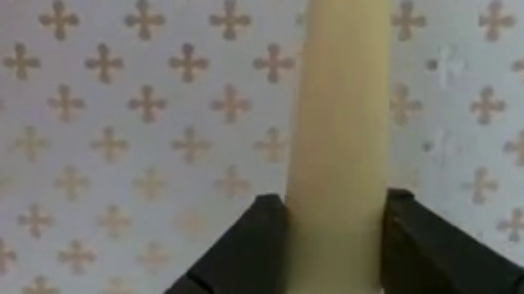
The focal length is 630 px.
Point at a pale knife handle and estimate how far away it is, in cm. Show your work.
Location: (339, 121)
Endpoints: (290, 163), (389, 168)
Size in the image = √((389 − 290)² + (168 − 163)²) = 99 px
Real size ≈ 1.6 cm
Depth = focal length × real size ÷ size in the image = 630 × 1.6 ÷ 99 = 10.2 cm
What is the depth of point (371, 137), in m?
0.10
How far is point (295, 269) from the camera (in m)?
0.10
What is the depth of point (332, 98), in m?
0.10
